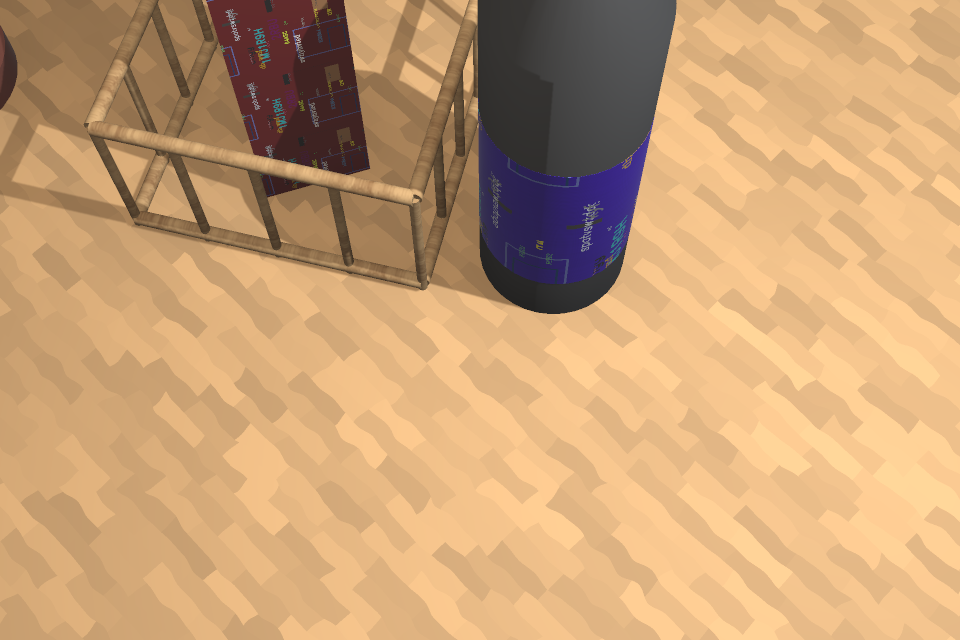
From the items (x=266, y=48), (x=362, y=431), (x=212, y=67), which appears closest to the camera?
(x=266, y=48)

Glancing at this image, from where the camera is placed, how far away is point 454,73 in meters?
0.691

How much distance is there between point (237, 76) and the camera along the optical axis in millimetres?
669

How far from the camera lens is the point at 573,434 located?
0.716m

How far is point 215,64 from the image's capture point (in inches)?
32.48

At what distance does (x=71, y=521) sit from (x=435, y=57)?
1.212 feet

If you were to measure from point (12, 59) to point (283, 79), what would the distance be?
0.239m

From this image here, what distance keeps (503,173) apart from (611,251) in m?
0.101

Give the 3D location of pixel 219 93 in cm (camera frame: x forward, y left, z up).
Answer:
(81.5, 16.9, 14.7)

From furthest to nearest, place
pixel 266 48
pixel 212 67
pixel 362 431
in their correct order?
pixel 212 67
pixel 362 431
pixel 266 48

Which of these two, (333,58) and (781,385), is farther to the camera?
(781,385)

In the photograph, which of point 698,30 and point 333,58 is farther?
point 698,30

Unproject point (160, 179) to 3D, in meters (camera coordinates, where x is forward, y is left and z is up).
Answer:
(0.782, 0.199, 0.087)

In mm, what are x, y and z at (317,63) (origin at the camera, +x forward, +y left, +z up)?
(681, 88, 139)

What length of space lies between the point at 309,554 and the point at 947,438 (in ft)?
1.196

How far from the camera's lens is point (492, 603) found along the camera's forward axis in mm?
676

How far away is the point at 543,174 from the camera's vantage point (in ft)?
1.996

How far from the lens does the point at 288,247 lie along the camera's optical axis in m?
0.756

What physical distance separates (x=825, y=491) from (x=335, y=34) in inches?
14.43

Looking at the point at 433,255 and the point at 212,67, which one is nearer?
the point at 433,255

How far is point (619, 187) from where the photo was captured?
2.079 ft

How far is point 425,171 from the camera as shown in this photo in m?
0.665

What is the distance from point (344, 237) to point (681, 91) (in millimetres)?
250
